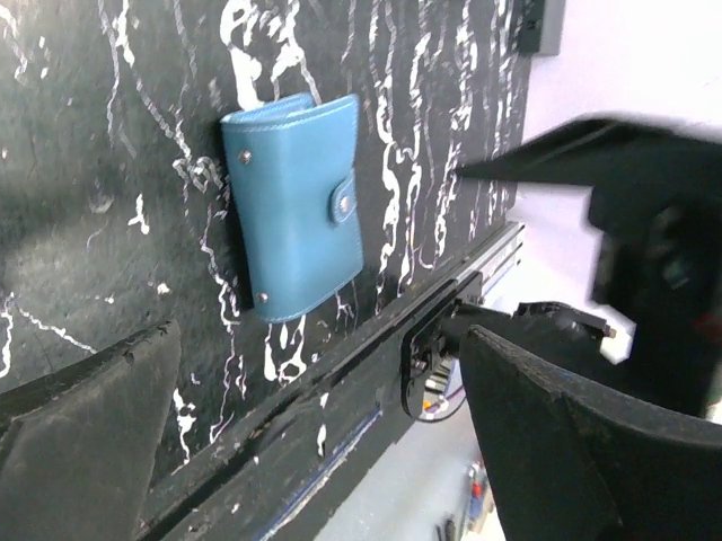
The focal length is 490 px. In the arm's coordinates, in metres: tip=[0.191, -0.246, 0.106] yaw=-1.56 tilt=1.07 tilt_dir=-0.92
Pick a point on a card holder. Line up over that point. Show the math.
Card holder: pixel (292, 138)
Where the gripper would land: (128, 276)
Offset right in the image ≈ 0.070 m
Offset up in the image ≈ 0.052 m
Image right, in the arm's axes = (cos(yaw), sin(yaw)) = (cos(-1.56), sin(-1.56)) = (0.011, -1.000)
Image up, in the arm's axes = (-sin(yaw), cos(yaw)) = (1.000, 0.011)
Move = offset right × image right + offset up × image up = 0.070 × (0.011, -1.000) + 0.052 × (1.000, 0.011) = (0.053, -0.069) m
New position = tip + move = (0.191, -0.246) + (0.053, -0.069) = (0.244, -0.315) m
Length of the move = √(0.053² + (-0.069)²) = 0.087 m
Lined up already (within 0.02 m)? 0.087 ≥ 0.02, so no
